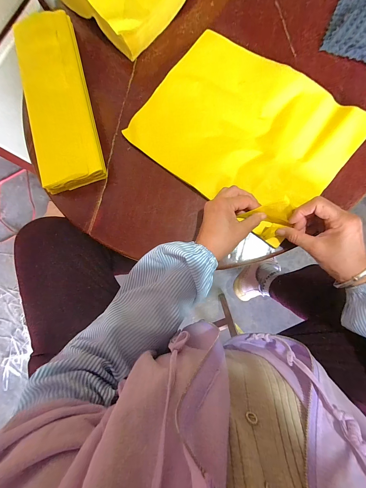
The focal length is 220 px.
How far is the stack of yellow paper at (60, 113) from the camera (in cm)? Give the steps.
Edges: (35, 12), (76, 187)
True size: about 35.0 cm
Apparent size = sqrt((76 - 35)^2 + (187 - 12)^2) = 180 px
Depth = focal length * true size / apparent size = 220 * 35.0 / 180 = 42.8 cm
